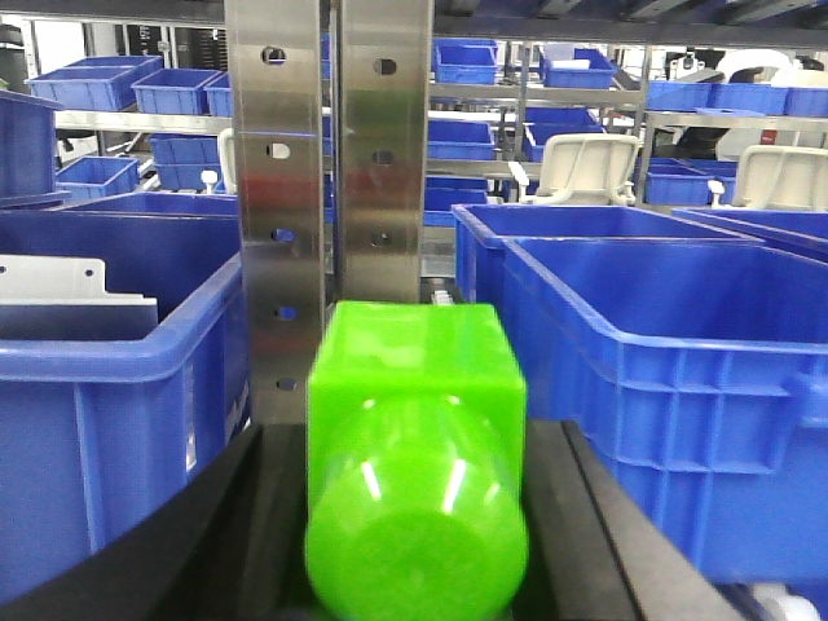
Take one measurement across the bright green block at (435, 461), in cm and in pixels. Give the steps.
Actual size ≈ 3.1 cm
Edges: (309, 461), (522, 461)
Apparent size = 522 − 309 = 213 px
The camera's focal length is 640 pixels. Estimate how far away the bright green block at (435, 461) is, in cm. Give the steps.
Depth = focal length × actual size ÷ apparent size = 640 × 3.1 ÷ 213 = 9.3 cm
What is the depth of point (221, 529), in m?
0.088
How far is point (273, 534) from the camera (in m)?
0.094
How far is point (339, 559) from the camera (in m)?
0.083
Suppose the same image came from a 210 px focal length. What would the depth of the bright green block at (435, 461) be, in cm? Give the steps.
Depth = focal length × actual size ÷ apparent size = 210 × 3.1 ÷ 213 = 3.1 cm
